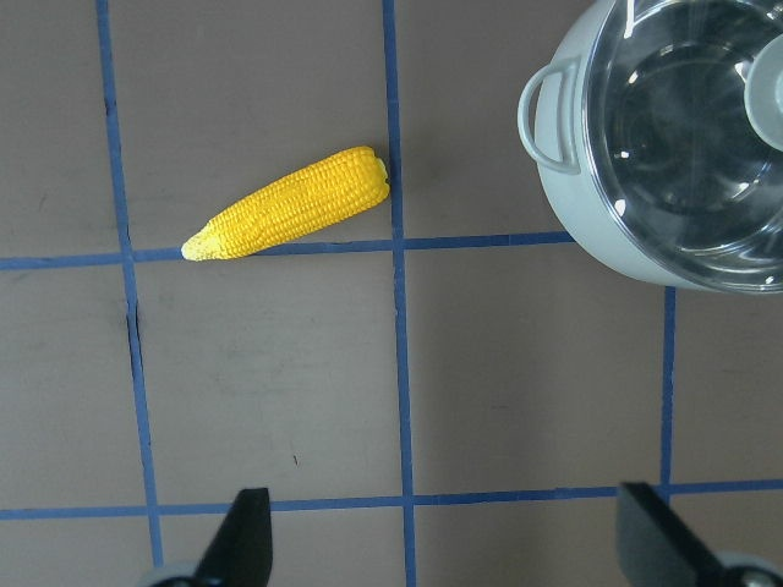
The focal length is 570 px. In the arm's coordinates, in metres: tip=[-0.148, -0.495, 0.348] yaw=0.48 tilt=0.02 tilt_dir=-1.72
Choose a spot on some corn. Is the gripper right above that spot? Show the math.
Corn: pixel (335, 188)
Where the gripper would land: (413, 312)
Gap right in the picture ≈ -0.061 m
Gap up in the picture ≈ 0.106 m
Picture right, in the arm's axes = (cos(yaw), sin(yaw)) = (cos(0.48), sin(0.48)) = (0.887, 0.462)
Picture up, in the arm's axes = (-sin(yaw), cos(yaw)) = (-0.462, 0.887)
Move = gap right × picture right + gap up × picture up = -0.061 × (0.887, 0.462) + 0.106 × (-0.462, 0.887) = (-0.103, 0.066) m
Goal = tip + move = (-0.148, -0.495) + (-0.103, 0.066) = (-0.251, -0.429) m
Length of the move = √((-0.103)² + 0.066²) = 0.122 m
Lined up (within 0.02 m)? 0.122 ≥ 0.02, so no
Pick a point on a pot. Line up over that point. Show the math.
Pot: pixel (656, 143)
Where the gripper would land: (413, 312)
Gap right in the picture ≈ 0.187 m
Gap up in the picture ≈ 0.137 m
Picture right, in the arm's axes = (cos(yaw), sin(yaw)) = (cos(0.48), sin(0.48)) = (0.887, 0.462)
Picture up, in the arm's axes = (-sin(yaw), cos(yaw)) = (-0.462, 0.887)
Move = gap right × picture right + gap up × picture up = 0.187 × (0.887, 0.462) + 0.137 × (-0.462, 0.887) = (0.103, 0.208) m
Goal = tip + move = (-0.148, -0.495) + (0.103, 0.208) = (-0.045, -0.287) m
Length of the move = √(0.103² + 0.208²) = 0.232 m
Already lined up (within 0.02 m)? 0.232 ≥ 0.02, so no
